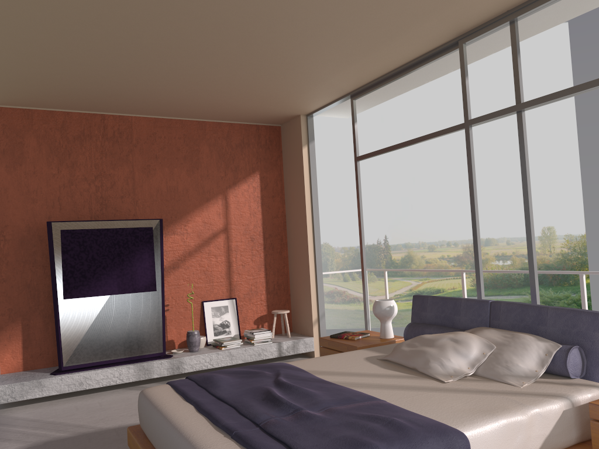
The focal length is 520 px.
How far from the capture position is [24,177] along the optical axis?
18.7 ft

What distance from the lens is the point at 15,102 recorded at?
18.2 ft

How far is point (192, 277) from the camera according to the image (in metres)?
6.53

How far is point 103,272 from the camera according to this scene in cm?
563

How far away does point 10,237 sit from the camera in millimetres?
5607

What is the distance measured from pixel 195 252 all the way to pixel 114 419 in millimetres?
2430

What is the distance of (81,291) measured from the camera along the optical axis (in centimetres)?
550

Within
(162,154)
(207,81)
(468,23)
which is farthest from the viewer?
(162,154)

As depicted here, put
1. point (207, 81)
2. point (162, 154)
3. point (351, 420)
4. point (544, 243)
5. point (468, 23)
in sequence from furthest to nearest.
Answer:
point (544, 243)
point (162, 154)
point (207, 81)
point (468, 23)
point (351, 420)

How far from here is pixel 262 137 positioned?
23.4ft

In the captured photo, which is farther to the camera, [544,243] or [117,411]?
[544,243]

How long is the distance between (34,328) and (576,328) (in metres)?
5.24

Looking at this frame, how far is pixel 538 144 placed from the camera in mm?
22123

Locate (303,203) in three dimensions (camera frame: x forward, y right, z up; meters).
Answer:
(6.78, 0.05, 0.27)

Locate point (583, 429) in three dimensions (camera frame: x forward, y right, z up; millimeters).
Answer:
(2699, 1478, -1070)

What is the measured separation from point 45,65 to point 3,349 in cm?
302

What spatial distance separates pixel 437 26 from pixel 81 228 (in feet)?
13.4

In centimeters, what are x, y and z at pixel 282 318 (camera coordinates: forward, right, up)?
(689, -23, -126)

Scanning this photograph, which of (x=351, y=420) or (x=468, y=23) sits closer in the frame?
(x=351, y=420)

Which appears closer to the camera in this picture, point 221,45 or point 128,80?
point 221,45

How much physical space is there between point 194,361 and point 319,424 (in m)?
3.77

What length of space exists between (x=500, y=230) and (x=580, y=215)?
3.24 meters

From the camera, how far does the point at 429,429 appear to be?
229cm
